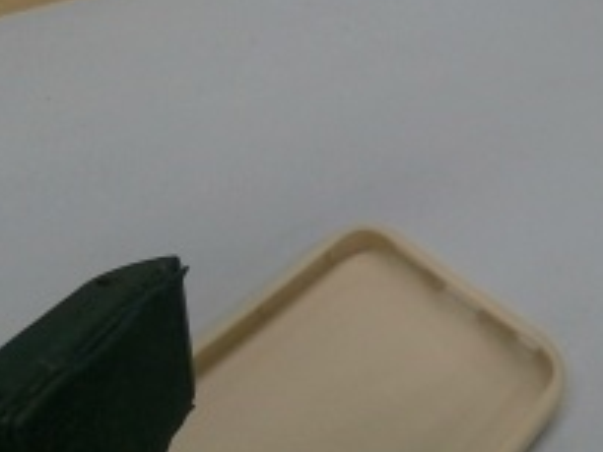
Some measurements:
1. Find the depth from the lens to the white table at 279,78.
The depth is 26.6 centimeters.
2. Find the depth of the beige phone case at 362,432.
The depth is 16.3 centimeters.
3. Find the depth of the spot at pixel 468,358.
The depth is 17.3 centimeters.
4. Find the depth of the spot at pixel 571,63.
The depth is 25.7 centimeters.
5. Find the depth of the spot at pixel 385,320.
The depth is 18.4 centimeters.
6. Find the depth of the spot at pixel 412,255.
The depth is 19.4 centimeters.
